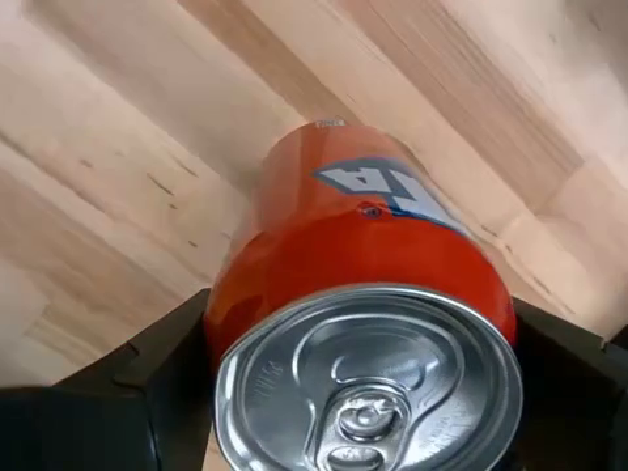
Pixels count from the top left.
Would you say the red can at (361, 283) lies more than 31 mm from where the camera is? yes
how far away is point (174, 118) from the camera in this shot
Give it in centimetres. Roughly 18.2 cm from the viewpoint.
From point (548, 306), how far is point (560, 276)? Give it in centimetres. Around 1.9 cm.
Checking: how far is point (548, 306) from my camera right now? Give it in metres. That's 0.236 m.
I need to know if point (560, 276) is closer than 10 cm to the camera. no
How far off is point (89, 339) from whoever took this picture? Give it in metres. Maybe 0.205 m.
